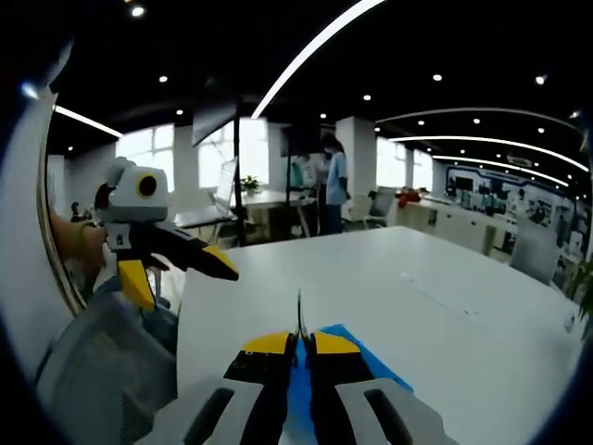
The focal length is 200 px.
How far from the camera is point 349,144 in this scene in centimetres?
367.4

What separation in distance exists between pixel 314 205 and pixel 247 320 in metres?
2.195

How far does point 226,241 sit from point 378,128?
14.901 ft

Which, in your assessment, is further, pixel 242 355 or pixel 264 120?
pixel 264 120

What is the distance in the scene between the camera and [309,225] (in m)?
2.545

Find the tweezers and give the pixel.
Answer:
(298, 316)

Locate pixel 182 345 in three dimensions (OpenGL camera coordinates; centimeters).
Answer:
(-21.3, -19.7, -27.0)

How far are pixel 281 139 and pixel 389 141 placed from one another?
4.132 metres

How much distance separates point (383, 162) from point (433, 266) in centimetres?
493.0

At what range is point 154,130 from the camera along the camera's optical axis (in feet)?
9.790

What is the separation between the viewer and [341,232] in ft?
7.877

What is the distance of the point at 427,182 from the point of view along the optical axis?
545.9 cm

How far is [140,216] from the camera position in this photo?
0.167 m

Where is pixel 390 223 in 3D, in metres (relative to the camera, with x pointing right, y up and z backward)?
(1.367, 0.191, -2.714)

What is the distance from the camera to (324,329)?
0.925ft

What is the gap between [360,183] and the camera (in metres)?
3.899

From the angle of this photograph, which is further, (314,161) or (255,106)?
(255,106)

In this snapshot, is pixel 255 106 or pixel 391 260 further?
pixel 255 106
